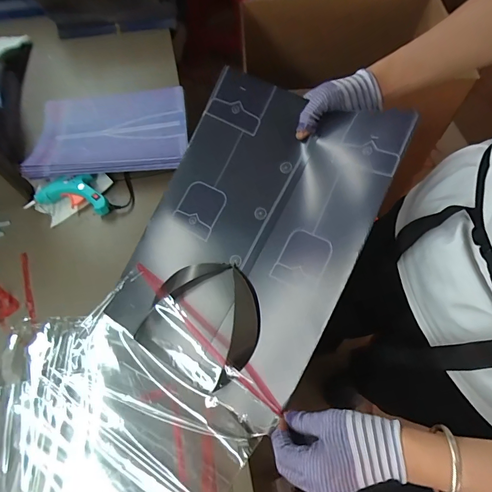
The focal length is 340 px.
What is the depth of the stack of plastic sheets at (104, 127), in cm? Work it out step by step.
Edges: (26, 158), (187, 147)
Real span ~ 31.3 cm
Span in the image = sqrt((187 - 26)**2 + (158 - 147)**2) = 161 px
Distance from the camera = focal length * real span / span in the image = 340 * 31.3 / 161 = 66.1 cm
